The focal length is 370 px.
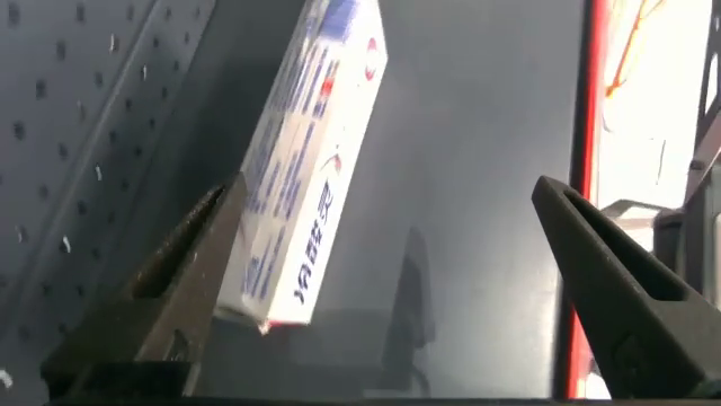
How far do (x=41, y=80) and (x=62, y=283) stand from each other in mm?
116

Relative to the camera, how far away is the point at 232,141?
26.8 cm

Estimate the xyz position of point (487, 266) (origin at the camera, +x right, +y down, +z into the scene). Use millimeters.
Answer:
(74, 34, 213)

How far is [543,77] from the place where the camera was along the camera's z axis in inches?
9.79

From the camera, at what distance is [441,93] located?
25.6 centimetres

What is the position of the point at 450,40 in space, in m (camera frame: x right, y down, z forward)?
(0.067, -0.125, 0.270)

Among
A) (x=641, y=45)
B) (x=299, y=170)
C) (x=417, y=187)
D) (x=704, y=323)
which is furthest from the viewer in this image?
(x=641, y=45)

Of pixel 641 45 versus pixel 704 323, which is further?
pixel 641 45

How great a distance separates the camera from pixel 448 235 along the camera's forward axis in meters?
0.221

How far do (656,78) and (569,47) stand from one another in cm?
126.6

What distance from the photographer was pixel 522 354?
0.198 meters

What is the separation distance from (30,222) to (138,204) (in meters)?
0.067

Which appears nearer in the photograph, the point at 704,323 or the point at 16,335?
the point at 704,323

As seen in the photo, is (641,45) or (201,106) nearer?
(201,106)

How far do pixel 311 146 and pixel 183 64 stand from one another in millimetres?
160

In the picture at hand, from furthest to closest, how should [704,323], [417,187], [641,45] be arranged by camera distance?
1. [641,45]
2. [417,187]
3. [704,323]

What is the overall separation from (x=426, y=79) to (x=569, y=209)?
0.607 feet

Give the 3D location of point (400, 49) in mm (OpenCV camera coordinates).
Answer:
(31, -119, 273)

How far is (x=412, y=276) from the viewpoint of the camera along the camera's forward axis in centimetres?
21.6

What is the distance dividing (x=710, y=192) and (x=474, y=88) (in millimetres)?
333

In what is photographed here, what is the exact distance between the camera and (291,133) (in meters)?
0.187

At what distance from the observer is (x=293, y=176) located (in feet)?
0.591

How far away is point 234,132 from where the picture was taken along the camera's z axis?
27.0 centimetres
